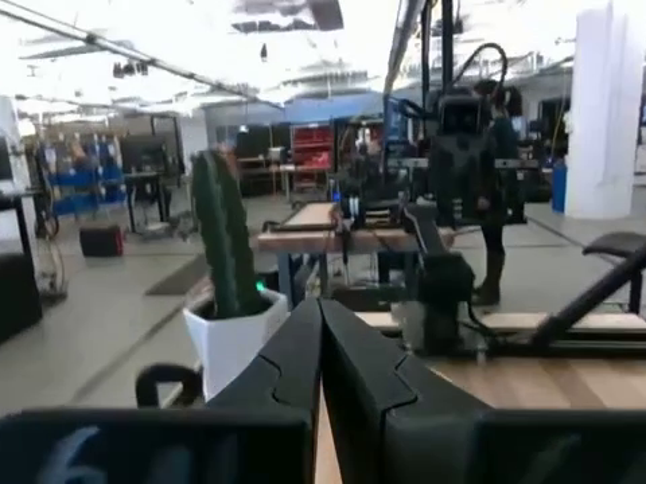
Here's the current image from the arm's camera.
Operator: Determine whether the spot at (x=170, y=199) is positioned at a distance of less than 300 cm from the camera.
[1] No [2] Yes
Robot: 1
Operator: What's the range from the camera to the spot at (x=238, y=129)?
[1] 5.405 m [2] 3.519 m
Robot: 1
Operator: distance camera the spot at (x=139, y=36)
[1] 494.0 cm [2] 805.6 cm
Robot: 1
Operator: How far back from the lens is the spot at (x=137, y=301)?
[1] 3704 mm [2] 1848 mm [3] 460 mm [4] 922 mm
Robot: 1
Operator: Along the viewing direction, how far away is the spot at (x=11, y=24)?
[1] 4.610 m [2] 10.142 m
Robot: 1
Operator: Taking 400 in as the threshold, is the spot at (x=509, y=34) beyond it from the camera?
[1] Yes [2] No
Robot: 2
